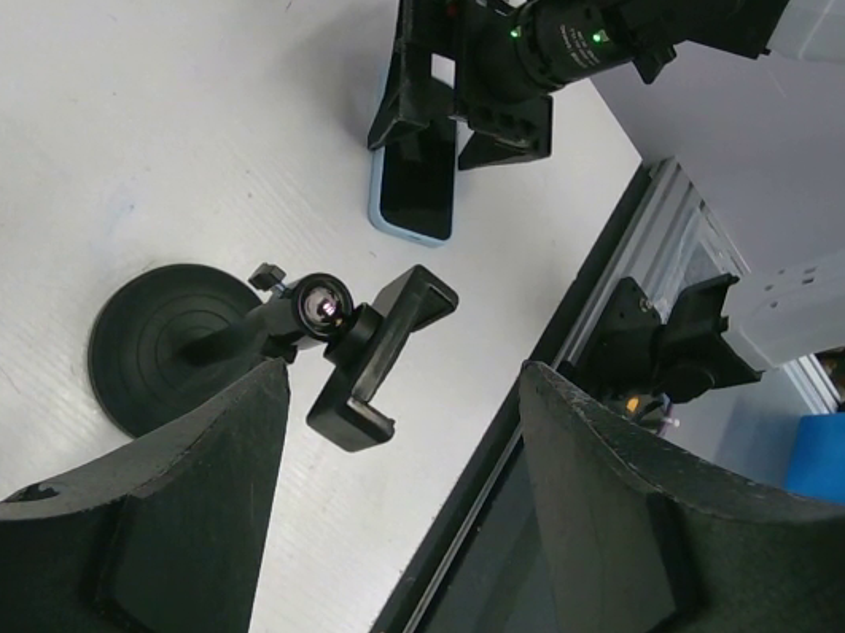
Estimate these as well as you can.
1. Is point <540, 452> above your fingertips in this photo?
No.
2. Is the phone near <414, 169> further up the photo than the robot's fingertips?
Yes.
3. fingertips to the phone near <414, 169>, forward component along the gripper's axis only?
Roughly 31.6 cm.
